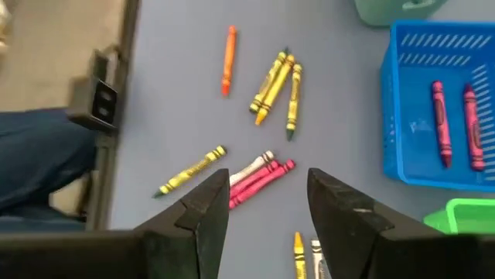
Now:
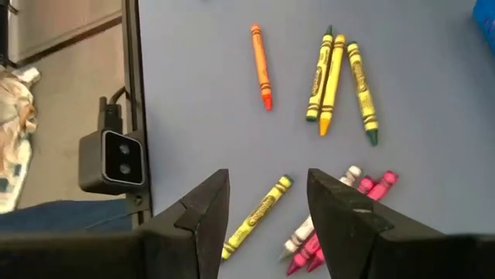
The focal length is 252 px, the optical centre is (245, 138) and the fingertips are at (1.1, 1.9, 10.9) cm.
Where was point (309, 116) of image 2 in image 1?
[251, 108]
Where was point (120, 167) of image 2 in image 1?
[100, 108]
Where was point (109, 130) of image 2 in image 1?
[100, 80]
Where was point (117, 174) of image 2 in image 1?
[97, 114]
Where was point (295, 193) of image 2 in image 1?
[227, 159]
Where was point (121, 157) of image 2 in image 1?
[103, 102]
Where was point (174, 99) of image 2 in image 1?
[156, 68]
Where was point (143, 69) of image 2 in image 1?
[136, 35]
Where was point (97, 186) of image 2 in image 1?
[80, 118]
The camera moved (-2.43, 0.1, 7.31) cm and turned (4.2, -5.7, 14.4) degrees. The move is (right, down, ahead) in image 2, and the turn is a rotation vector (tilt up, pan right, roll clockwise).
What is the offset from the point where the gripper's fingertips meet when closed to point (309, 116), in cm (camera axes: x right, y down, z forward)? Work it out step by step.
Same point in image 1: (251, 108)
Lens distortion: small
With the camera's turn undone = (251, 108) rotated by (-4.2, 5.7, -14.4) degrees = (270, 123)
Disparity in x = 270 - 309 = -39 px
Pixels from centre = 270 - 245 = 25 px
Depth = (focal length * move right - pixels from centre * move ahead) / disparity = (252 * (-2.43) - 25 * 7.31) / (-39) = (-612.36 - 182.75) / (-39) = -795.11 / (-39) = 20.4 cm
Right of the camera = (x - centre x) * depth / focal length = (309 - 245) * 20.4 / 252 = 5.2 cm
Down from the camera = (y - centre y) * depth / focal length = (116 - 138) * 20.4 / 252 = -1.8 cm
From the fingertips = (right, down, depth) - fingertips = (5.2, -1.8, 20.4) - (1.1, 1.9, 10.9) = (4.1, -3.7, 9.5) cm
Is that point where the fingertips would close? no
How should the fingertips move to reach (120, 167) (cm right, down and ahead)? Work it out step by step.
Same point in image 1: (100, 108)
Lens distortion: small
With the camera's turn undone = (100, 108) rotated by (-4.2, 5.7, -14.4) degrees = (131, 159)
Disparity in x = 131 - 120 = 11 px
Pixels from centre = 131 - 245 = -114 px
Depth = (focal length * move right - pixels from centre * move ahead) / disparity = (252 * (-2.43) - (-114) * 7.31) / 11 = (-612.36 - (-833.34)) / 11 = 220.98 / 11 = 20.1 cm
Right of the camera = (x - centre x) * depth / focal length = (120 - 245) * 20.1 / 252 = -10.0 cm
Down from the camera = (y - centre y) * depth / focal length = (167 - 138) * 20.1 / 252 = 2.3 cm
From the fingertips = (right, down, depth) - fingertips = (-10.0, 2.3, 20.1) - (1.1, 1.9, 10.9) = (-11.1, 0.4, 9.2) cm
Is that point where the fingertips would close? no
